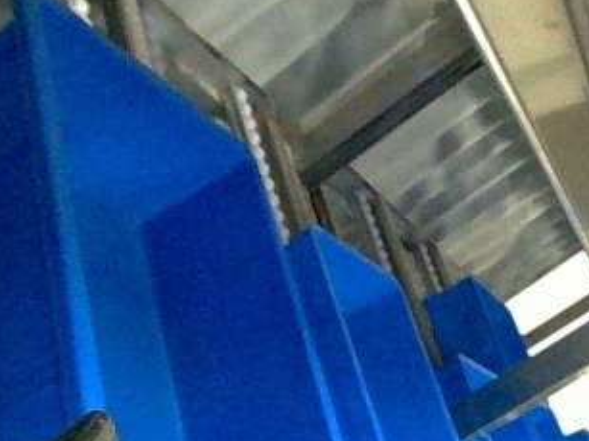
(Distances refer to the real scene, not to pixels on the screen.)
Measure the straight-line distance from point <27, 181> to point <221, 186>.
around 14.4 inches
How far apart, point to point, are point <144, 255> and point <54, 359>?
around 16.9 inches
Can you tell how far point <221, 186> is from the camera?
around 35.2 inches
